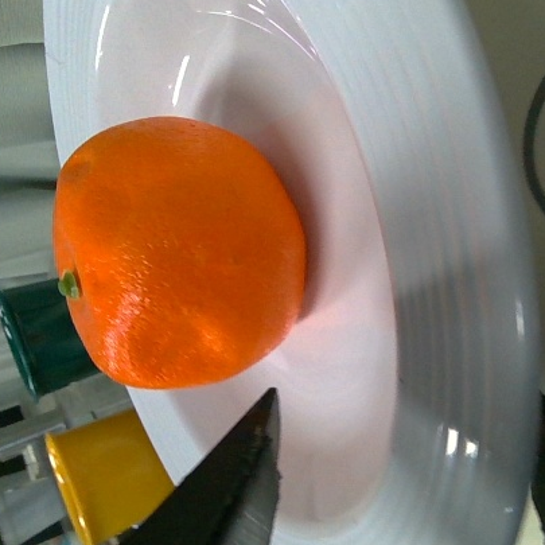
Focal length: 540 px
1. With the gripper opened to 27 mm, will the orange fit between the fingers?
Nope.
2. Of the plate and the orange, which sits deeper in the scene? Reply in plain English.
My answer is the orange.
